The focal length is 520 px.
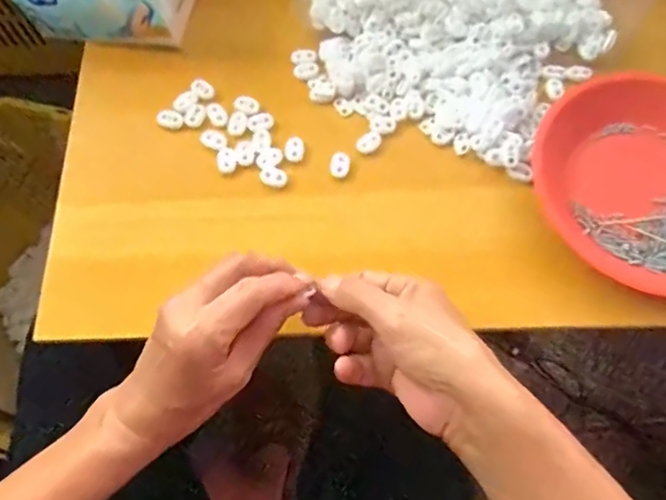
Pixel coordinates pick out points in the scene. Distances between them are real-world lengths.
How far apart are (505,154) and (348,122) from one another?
0.442ft

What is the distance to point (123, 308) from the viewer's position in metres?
0.401

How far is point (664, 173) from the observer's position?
1.446 ft

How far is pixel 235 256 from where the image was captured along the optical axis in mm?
316

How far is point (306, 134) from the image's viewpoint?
44.4cm

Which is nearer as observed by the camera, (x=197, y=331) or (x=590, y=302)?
(x=197, y=331)

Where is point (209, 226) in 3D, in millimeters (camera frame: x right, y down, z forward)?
(-101, -19, 422)

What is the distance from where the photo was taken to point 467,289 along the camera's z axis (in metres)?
0.414

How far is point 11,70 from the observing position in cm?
104.3

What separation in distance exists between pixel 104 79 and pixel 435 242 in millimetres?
316

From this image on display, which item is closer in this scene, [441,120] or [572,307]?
[572,307]

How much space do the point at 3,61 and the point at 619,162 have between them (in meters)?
1.104

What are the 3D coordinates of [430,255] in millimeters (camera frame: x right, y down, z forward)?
(80, 4, 422)

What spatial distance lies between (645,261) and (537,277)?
3.28 inches

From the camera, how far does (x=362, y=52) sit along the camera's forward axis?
0.463 meters

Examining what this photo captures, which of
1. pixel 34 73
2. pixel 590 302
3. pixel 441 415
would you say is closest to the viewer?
pixel 441 415

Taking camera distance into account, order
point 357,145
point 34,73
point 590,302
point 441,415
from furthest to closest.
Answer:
point 34,73
point 357,145
point 590,302
point 441,415

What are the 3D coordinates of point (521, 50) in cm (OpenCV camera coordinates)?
(17.0, -17.9, 46.5)

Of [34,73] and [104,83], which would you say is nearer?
[104,83]

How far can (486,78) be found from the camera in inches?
17.48

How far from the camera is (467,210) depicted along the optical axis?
1.391 feet

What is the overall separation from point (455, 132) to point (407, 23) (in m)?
0.113

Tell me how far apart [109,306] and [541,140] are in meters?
0.370
